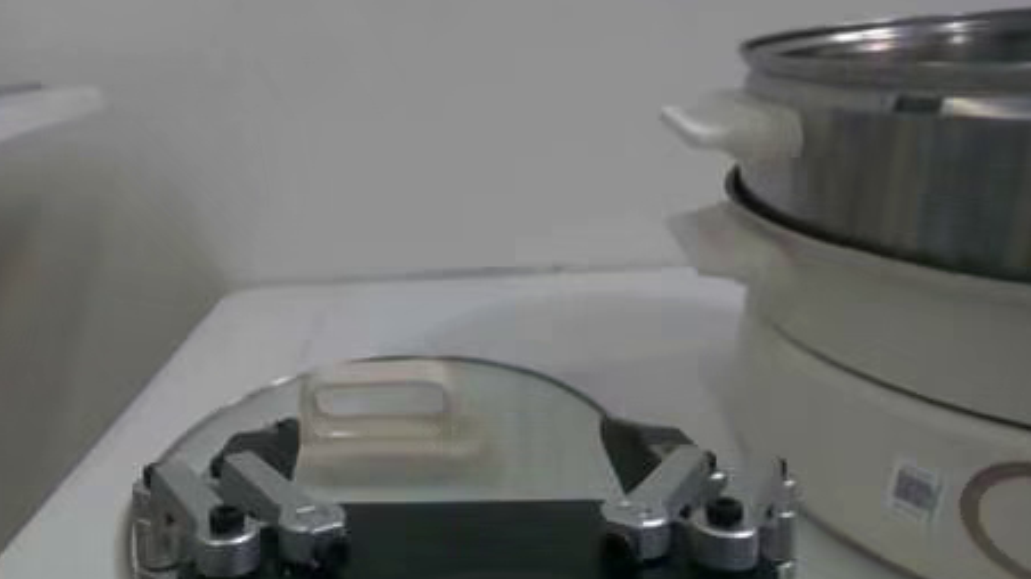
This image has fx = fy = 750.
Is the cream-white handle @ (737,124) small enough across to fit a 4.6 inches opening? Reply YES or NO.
YES
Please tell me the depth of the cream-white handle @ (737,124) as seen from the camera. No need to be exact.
approximately 32 centimeters
